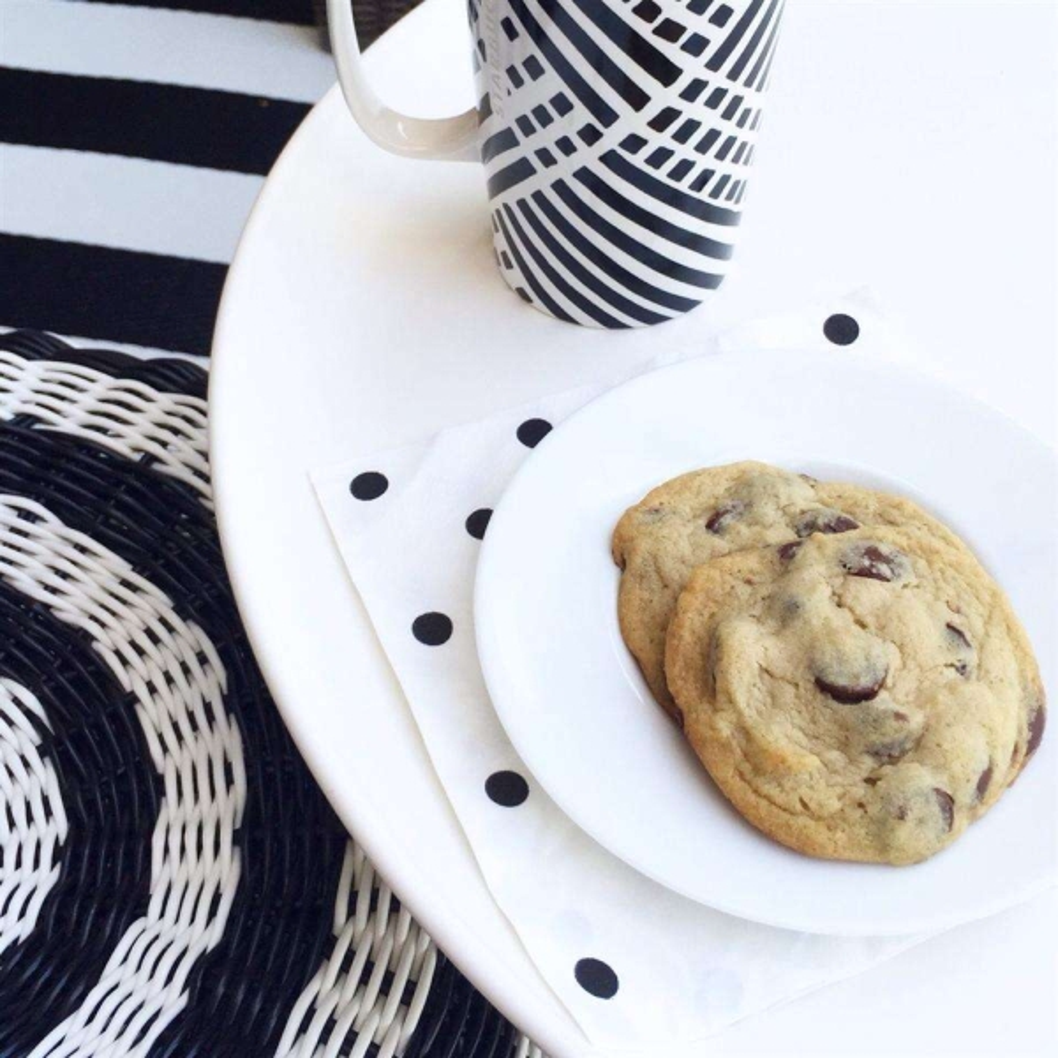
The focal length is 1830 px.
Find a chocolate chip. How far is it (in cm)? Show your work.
Position in the image: (850, 690)
Edges: (820, 690), (880, 688)
Size in pixels = sqrt((880 - 820)^2 + (690 - 688)^2) = 60 px
True size: about 1.5 cm
Distance from the camera = focal length * true size / size in pixels = 1830 * 1.5 / 60 = 45.8 cm
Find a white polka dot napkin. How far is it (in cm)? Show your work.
Position in the image: (482, 774)
Edges: (450, 431), (672, 1044)
Size in pixels = sqrt((672 - 450)^2 + (1044 - 431)^2) = 652 px
True size: about 16.4 cm
Distance from the camera = focal length * true size / size in pixels = 1830 * 16.4 / 652 = 46.0 cm
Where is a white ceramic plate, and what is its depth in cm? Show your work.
Position in the image: (609, 692)
Edges: (693, 364), (820, 930)
Size in pixels = sqrt((820 - 693)^2 + (930 - 364)^2) = 580 px
True size: about 15.2 cm
Distance from the camera = focal length * true size / size in pixels = 1830 * 15.2 / 580 = 48.0 cm
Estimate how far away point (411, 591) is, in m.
0.497
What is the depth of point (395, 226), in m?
0.580
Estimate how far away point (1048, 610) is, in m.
0.481
